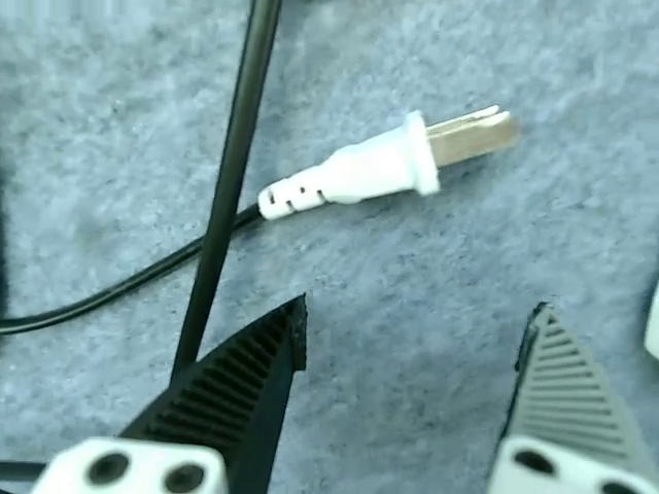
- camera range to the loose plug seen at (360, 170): 9.3 cm
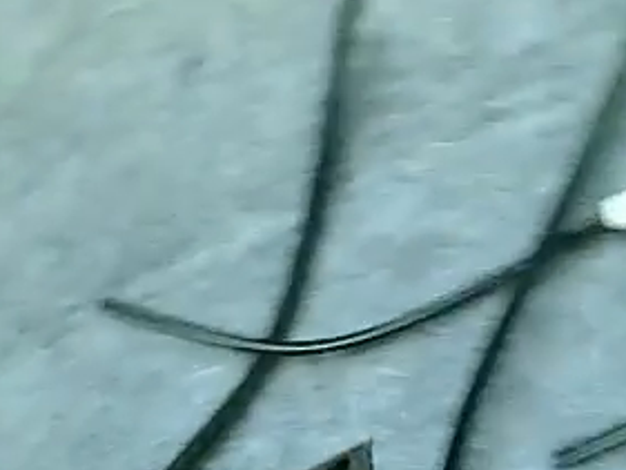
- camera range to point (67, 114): 24.5 cm
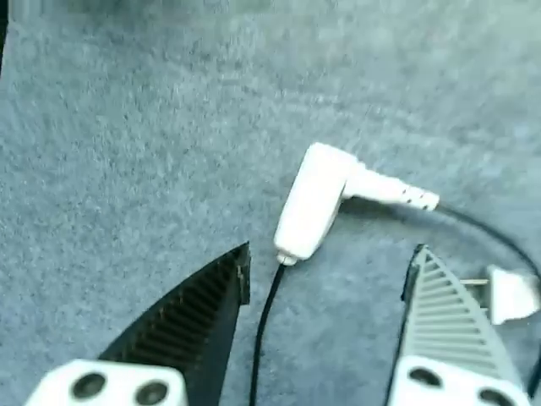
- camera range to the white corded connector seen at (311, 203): 16.4 cm
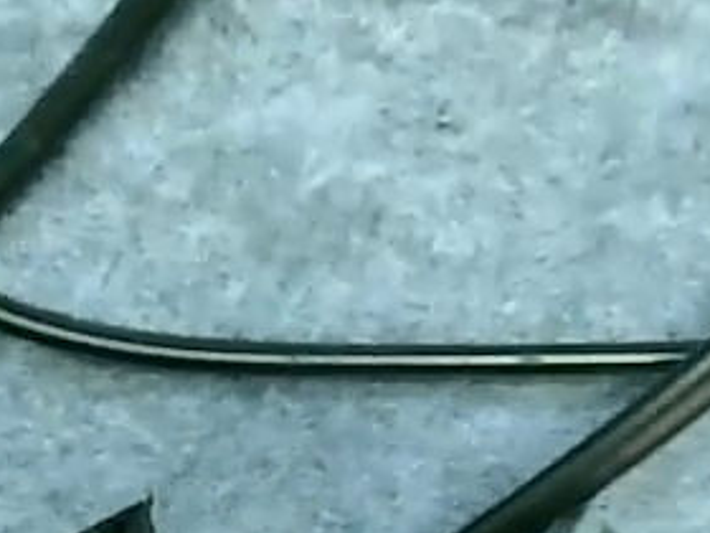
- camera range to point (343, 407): 12.5 cm
